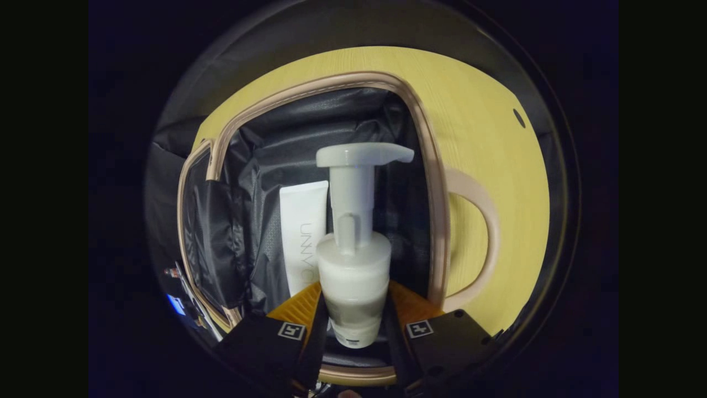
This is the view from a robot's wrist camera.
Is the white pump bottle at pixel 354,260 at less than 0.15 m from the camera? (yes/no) Yes.
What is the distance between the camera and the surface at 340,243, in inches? 3.6 in.
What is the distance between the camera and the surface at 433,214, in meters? 0.106 m.
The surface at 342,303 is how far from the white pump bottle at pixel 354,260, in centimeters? 3.4 cm.
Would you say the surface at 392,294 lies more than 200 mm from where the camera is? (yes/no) No.
